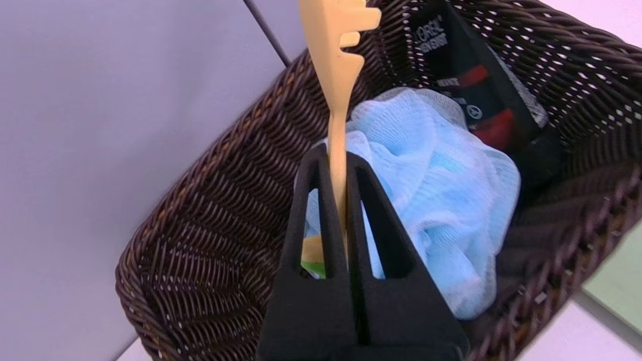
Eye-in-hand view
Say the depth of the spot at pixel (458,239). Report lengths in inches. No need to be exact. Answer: 8in
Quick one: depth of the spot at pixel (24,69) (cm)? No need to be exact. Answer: 16cm
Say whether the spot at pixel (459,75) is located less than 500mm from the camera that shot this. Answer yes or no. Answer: Yes
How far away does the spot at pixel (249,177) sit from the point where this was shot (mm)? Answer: 280mm
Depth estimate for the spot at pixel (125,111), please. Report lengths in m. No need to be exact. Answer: 0.20m
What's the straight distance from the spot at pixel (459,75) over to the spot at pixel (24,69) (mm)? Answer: 232mm
